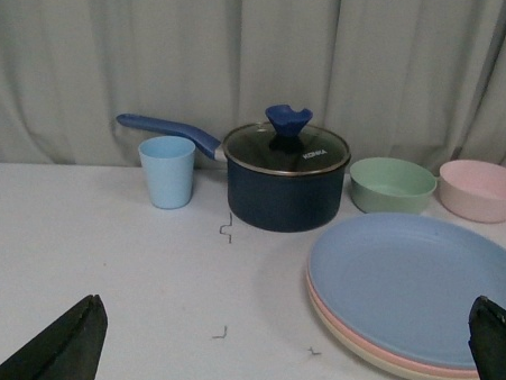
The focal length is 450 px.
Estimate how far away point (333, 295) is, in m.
0.456
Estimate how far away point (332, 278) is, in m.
0.478
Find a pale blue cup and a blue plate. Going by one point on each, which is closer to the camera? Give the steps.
Pale blue cup: pixel (166, 156), depth ~ 63.3 cm
Blue plate: pixel (401, 278), depth ~ 48.9 cm
Comparison: 48.9 < 63.3
Closer: blue plate
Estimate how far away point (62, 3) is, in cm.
56.6
